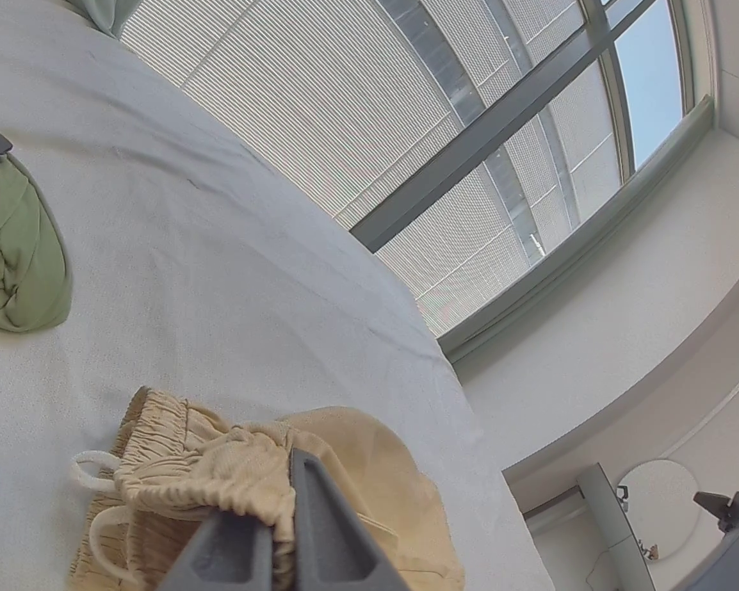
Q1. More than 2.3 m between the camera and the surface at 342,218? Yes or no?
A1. No.

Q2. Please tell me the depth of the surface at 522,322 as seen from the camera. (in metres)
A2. 2.088 m.

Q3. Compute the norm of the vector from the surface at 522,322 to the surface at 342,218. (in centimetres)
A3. 132.8 cm.

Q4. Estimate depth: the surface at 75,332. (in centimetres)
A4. 17.5 cm.

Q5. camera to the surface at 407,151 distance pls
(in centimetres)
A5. 141.4 cm.

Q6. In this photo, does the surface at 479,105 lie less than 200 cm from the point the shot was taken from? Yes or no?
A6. Yes.

